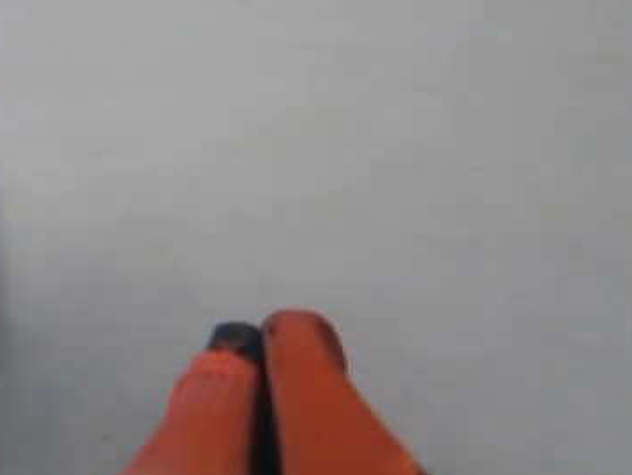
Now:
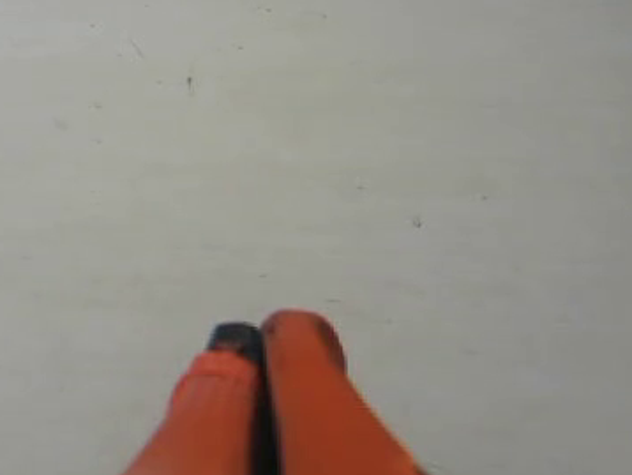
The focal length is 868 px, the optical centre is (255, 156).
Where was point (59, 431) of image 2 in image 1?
hidden
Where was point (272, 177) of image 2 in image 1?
[475, 67]
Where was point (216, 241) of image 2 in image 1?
[414, 156]
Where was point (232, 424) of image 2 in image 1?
on the gripper
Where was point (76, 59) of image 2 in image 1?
out of view
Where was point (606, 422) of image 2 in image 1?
out of view
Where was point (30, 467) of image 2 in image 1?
hidden
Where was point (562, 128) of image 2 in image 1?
out of view
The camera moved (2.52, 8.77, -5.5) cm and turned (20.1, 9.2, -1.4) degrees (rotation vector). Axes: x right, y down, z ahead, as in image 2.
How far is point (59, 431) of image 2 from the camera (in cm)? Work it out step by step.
Match in image 1: hidden, so can't triangulate
Depth ≈ 32.0 cm
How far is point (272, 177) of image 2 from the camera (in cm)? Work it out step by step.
Match in image 1: (475, 67)
Lens distortion: small
Corrected for the turn = (475, 67) rotated by (-20.1, -9.2, 1.4) degrees = (332, 379)
Shift in y = 379 − 177 = 202 px
Pixels from centre = 379 − 156 = 223 px
Depth = (focal length × move down − pixels from centre × move ahead) ÷ shift = (868 × 8.77 − 223 × (-5.5)) ÷ 202 = (7612.36 − (-1226.5)) ÷ 202 = 8838.86 ÷ 202 = 43.8 cm
